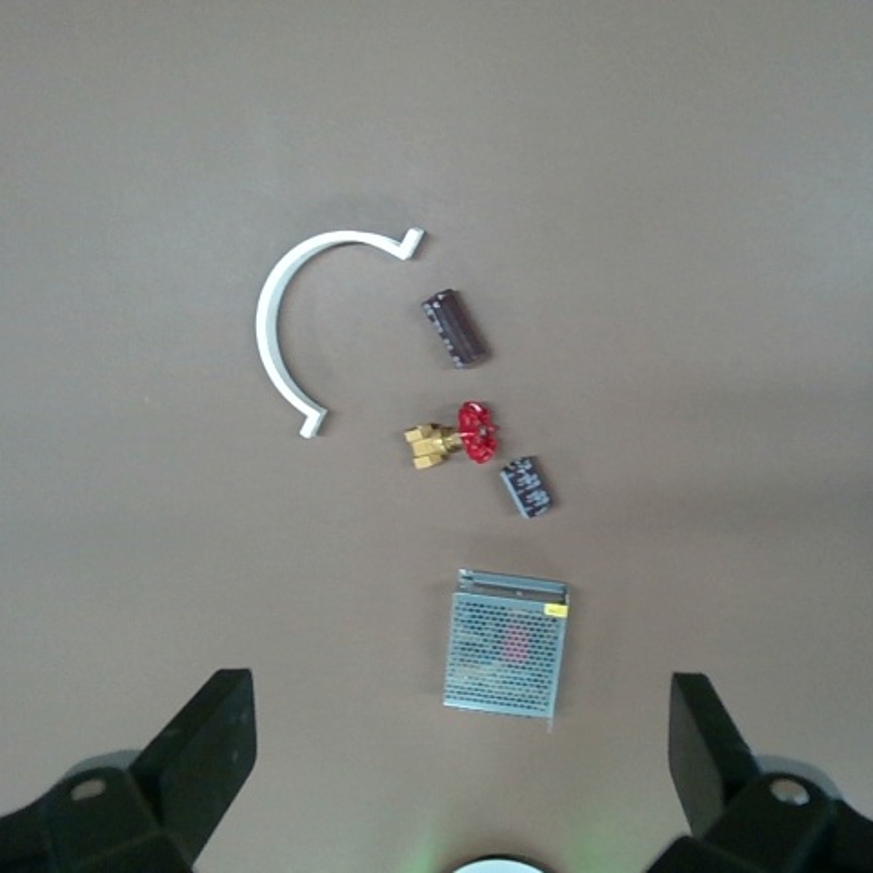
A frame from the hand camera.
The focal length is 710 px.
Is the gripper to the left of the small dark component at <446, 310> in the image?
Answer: No
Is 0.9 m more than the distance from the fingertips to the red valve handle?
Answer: Yes
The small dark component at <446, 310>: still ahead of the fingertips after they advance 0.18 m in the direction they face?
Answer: Yes
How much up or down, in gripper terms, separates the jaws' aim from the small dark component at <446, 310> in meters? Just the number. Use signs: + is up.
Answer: 0.135
